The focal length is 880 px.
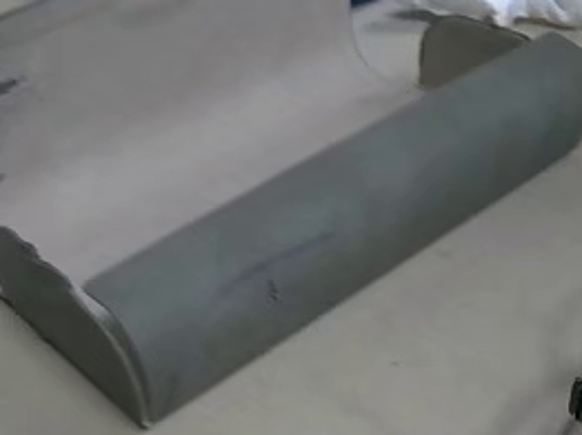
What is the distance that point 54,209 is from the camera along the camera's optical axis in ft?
0.72

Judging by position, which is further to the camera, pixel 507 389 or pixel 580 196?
pixel 580 196

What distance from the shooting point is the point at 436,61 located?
27.1 cm

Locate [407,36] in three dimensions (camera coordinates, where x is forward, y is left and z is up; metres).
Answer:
(0.308, -0.038, 0.060)

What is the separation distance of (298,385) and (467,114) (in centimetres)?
8.0

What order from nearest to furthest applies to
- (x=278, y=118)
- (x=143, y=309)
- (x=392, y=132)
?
(x=143, y=309)
(x=392, y=132)
(x=278, y=118)

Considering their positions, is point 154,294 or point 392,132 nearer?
point 154,294

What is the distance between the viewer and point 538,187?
0.769ft

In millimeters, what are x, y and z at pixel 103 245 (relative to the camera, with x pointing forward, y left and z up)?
(208, 45, -7)

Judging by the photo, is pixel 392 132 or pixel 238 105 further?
pixel 238 105

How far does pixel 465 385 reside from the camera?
173mm

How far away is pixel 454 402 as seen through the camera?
0.555 feet

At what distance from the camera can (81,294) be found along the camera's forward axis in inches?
6.27

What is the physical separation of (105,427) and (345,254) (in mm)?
62

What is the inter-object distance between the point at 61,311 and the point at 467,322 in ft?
0.28

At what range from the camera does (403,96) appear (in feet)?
0.90

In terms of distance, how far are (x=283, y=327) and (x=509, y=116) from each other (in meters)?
0.08

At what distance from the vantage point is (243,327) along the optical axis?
172 mm

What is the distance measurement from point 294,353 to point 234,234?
1.14 inches

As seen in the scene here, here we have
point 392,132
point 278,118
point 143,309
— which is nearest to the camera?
point 143,309

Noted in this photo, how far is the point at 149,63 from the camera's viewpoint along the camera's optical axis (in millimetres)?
237

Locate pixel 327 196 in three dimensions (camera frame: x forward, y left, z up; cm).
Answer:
(18.4, -0.7, 0.4)

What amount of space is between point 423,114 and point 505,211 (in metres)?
0.04
